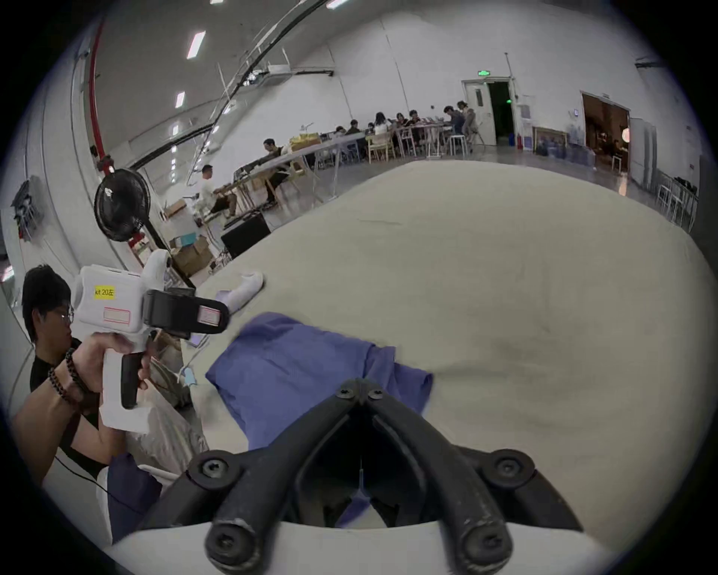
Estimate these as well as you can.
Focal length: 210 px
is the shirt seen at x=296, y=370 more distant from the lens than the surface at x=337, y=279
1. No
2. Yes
1.
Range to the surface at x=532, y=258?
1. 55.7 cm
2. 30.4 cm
2.
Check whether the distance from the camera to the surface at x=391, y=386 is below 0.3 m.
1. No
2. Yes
2.
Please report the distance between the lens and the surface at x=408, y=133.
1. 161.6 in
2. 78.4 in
1.
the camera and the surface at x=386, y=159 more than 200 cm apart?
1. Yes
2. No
1.
